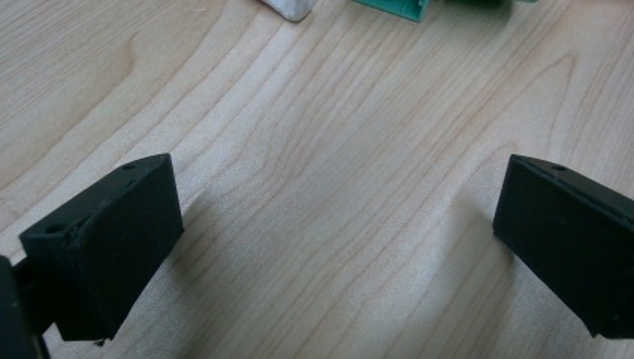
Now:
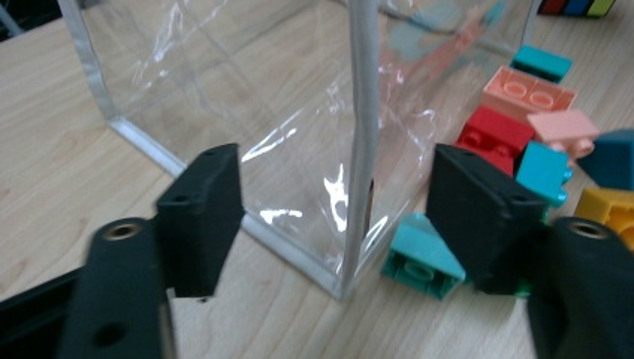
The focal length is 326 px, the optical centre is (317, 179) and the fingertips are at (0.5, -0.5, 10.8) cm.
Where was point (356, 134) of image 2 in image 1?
out of view
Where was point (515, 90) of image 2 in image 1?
out of view
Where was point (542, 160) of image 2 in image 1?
out of view
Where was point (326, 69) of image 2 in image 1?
out of view
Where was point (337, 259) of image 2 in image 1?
out of view
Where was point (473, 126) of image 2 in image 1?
out of view
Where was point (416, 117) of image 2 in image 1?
out of view
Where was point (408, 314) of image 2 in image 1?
[379, 35]
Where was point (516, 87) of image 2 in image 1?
out of view
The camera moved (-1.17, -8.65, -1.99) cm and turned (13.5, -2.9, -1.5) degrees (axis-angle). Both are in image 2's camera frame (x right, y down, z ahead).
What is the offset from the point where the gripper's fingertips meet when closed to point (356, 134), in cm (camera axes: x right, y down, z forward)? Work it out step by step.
Match in image 1: out of view, so can't triangulate
Depth by eye: about 9.5 cm
Right of the camera = (x - centre x) * depth / focal length = (356 - 317) * 9.5 / 326 = 1.1 cm
Down from the camera = (y - centre y) * depth / focal length = (134 - 179) * 9.5 / 326 = -1.3 cm
Offset = (right, down, depth) - fingertips = (1.1, -1.3, 9.5) - (0.5, -0.5, 10.8) = (0.6, -0.8, -1.3) cm
If I closed now, would that point be between the fingertips? maybe
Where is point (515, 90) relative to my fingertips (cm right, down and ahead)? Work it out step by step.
Match in image 1: out of view, so can't triangulate
Depth by eye: about 20.3 cm
Right of the camera: about 12.5 cm
Down from the camera: about -5.6 cm
Offset = (right, down, depth) - fingertips = (12.5, -5.6, 20.3) - (0.5, -0.5, 10.8) = (12.0, -5.1, 9.5) cm
If I closed now, would that point be between the fingertips? no
